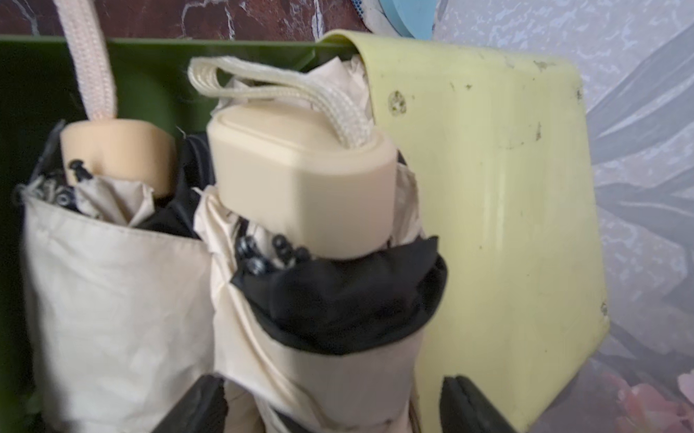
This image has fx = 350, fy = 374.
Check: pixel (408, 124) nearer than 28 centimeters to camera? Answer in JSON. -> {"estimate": true}
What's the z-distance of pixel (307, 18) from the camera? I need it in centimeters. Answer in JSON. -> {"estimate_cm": 37.3}
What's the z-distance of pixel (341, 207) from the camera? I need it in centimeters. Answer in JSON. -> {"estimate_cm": 7.6}
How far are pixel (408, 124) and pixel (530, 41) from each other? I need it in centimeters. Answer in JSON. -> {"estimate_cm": 40.6}
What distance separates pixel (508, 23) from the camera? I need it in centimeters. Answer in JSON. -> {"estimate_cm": 46.1}
